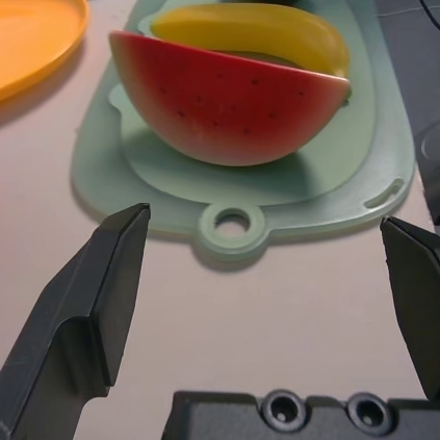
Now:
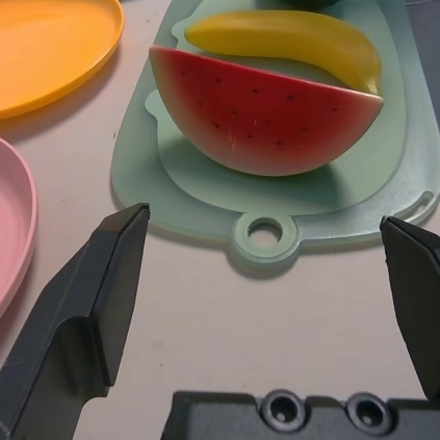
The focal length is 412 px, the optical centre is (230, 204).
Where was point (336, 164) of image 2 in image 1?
[304, 153]
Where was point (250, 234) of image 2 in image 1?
[217, 226]
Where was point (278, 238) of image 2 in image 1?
[246, 229]
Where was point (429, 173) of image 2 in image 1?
[399, 161]
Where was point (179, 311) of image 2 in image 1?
[141, 307]
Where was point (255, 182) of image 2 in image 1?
[222, 173]
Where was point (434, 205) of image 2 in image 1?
[405, 192]
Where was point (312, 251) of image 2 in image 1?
[281, 241]
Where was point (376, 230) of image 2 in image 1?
[347, 219]
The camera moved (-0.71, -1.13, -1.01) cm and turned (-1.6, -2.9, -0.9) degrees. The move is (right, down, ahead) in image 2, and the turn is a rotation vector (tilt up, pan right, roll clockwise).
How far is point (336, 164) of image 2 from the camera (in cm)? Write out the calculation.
Match in image 1: (304, 153)
Lens distortion: small
Without the rotation = (304, 153) rotated by (1.6, 2.9, 0.9) degrees = (327, 142)
Disparity in y = 142 - 164 = -22 px
Pixels from centre = 142 - 204 = -62 px
Depth = (focal length * move down - pixels from centre * move ahead) / disparity = (412 * (-1.13) - (-62) * (-1.01)) / (-22) = (-465.56 - 62.62) / (-22) = -528.18 / (-22) = 24.0 cm
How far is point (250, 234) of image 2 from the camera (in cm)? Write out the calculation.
Match in image 1: (217, 226)
Lens distortion: small
Without the rotation = (217, 226) rotated by (1.6, 2.9, 0.9) degrees = (238, 214)
Disparity in y = 214 - 234 = -20 px
Pixels from centre = 214 - 204 = 10 px
Depth = (focal length * move down - pixels from centre * move ahead) / disparity = (412 * (-1.13) - 10 * (-1.01)) / (-20) = (-465.56 - (-10.1)) / (-20) = -455.46 / (-20) = 22.8 cm
